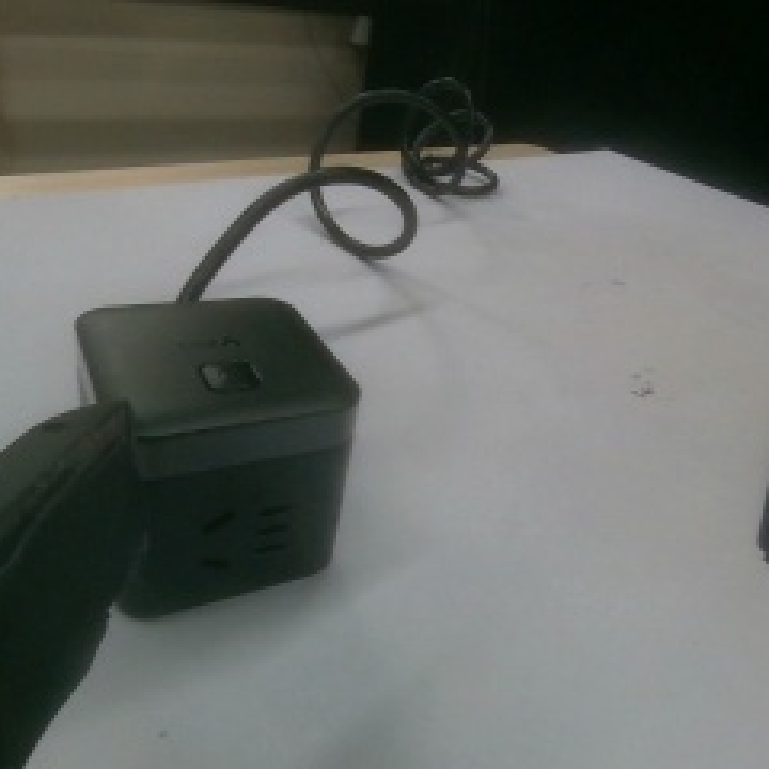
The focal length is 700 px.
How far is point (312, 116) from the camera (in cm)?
174.3
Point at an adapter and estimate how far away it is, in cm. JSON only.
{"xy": [238, 389], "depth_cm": 16.1}
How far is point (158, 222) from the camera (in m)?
0.38
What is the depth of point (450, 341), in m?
0.33
